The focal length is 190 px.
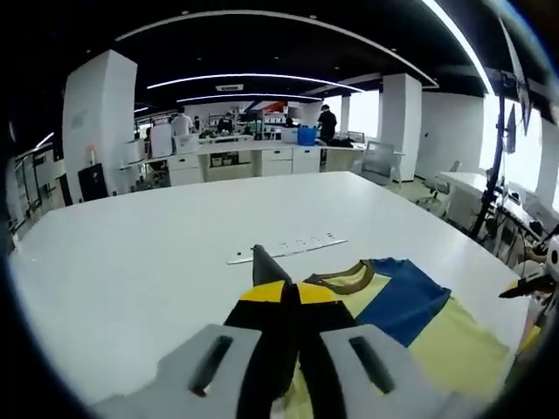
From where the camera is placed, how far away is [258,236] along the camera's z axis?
457 mm

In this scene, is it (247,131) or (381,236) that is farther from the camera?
(247,131)

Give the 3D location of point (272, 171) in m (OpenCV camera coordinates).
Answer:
(-0.198, -0.421, 2.310)

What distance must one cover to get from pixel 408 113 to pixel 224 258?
4679 mm

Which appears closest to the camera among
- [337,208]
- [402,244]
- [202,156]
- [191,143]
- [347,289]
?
[347,289]

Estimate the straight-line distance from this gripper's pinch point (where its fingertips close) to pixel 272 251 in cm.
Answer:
28.4

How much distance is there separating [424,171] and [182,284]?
5516mm

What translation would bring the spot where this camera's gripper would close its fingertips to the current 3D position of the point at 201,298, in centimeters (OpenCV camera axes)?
(-14.9, 11.3, 14.3)

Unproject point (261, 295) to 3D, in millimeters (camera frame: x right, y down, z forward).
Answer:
(-14, 50, 92)

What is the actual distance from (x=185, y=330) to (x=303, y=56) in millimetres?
4576

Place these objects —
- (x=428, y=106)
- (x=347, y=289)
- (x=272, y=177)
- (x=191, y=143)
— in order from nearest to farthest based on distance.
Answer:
1. (x=347, y=289)
2. (x=272, y=177)
3. (x=191, y=143)
4. (x=428, y=106)

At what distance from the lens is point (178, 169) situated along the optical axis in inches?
73.25

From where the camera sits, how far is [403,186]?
11.679 ft

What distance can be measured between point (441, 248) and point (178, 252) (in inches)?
27.52

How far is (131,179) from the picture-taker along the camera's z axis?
1831 millimetres

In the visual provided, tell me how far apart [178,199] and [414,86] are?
509.7 centimetres

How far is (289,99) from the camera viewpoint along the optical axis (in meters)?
6.045

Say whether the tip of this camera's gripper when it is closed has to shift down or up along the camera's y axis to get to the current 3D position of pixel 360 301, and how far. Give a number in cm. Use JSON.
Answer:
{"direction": "down", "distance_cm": 11.6}

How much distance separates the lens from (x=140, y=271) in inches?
11.54

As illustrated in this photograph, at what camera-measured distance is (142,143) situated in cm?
171.6

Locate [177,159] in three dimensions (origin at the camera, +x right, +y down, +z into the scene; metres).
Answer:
(-1.268, -0.524, 1.813)

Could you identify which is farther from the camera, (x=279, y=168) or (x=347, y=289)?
(x=279, y=168)

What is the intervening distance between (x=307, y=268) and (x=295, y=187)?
0.496m

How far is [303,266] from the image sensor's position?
36.0cm

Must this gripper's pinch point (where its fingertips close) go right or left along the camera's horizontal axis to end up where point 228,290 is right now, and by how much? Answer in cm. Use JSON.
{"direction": "left", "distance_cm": 10.4}

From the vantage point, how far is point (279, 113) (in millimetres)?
5570

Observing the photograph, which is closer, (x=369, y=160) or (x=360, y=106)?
(x=369, y=160)
